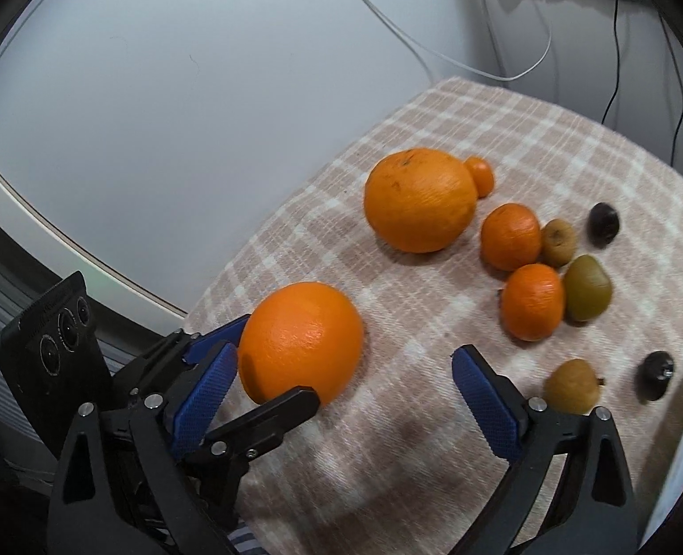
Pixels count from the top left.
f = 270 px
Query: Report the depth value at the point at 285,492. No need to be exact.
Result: 13 cm
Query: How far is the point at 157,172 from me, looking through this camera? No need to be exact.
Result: 20 cm
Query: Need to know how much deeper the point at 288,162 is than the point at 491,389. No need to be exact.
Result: 19 cm
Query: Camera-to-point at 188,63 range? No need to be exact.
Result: 15 cm
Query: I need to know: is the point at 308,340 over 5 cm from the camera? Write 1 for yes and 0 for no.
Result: 1
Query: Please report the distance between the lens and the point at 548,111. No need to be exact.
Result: 17 cm
